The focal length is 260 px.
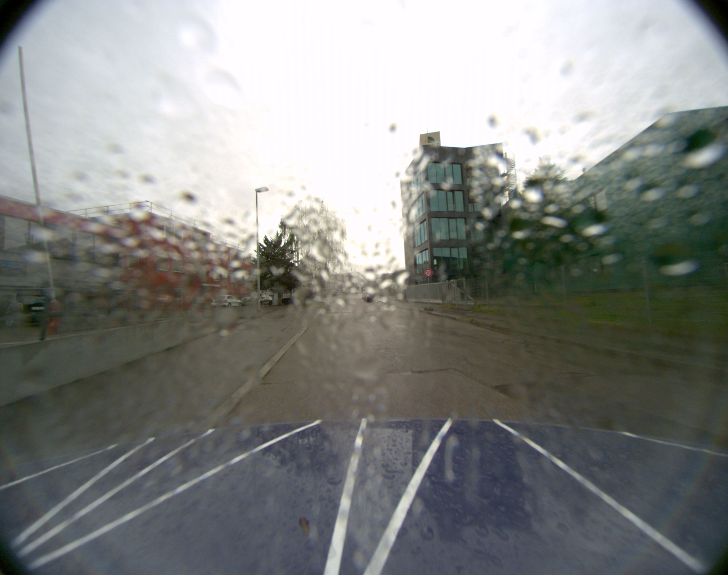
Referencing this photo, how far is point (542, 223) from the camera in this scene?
16402 mm

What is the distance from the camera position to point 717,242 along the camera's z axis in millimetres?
11484

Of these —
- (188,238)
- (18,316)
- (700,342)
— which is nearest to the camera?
(700,342)

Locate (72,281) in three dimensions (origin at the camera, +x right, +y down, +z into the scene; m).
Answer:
(-16.17, -0.47, 14.13)

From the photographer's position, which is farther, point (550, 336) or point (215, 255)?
point (215, 255)

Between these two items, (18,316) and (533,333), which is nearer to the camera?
(533,333)

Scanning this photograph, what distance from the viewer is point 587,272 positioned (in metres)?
8.70

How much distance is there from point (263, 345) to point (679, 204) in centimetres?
1884

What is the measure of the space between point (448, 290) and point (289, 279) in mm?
19985

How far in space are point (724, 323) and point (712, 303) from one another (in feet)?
11.0

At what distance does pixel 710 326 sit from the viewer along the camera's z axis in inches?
260

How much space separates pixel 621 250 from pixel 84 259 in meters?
35.6

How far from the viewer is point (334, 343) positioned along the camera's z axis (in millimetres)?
8510

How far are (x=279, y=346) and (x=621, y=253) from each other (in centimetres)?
1920

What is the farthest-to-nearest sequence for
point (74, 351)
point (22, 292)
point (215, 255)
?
point (215, 255)
point (22, 292)
point (74, 351)

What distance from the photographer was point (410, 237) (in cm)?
4182

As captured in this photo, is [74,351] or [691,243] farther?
[691,243]

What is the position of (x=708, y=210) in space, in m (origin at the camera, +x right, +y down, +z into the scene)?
(15.39, -3.57, 11.47)

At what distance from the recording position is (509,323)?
1098 cm

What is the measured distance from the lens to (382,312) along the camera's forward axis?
1914 cm

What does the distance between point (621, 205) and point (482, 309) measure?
967 cm

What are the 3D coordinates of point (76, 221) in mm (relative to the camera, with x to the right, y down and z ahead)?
(-18144, -4316, 16067)

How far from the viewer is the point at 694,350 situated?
5736 mm
